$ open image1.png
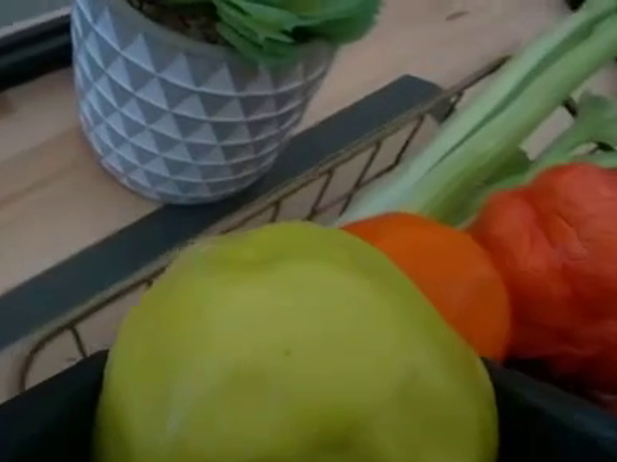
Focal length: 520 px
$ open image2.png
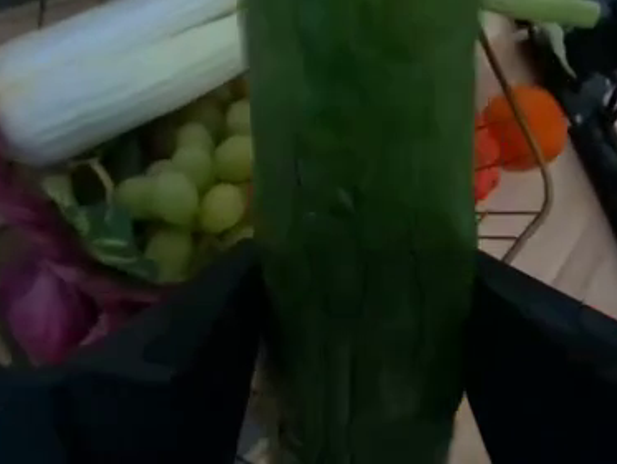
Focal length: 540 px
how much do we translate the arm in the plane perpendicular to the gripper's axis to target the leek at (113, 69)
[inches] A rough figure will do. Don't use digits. left: three inches, up: one inch
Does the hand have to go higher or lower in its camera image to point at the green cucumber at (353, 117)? up
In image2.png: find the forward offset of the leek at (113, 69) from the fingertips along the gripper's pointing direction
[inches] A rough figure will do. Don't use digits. four inches
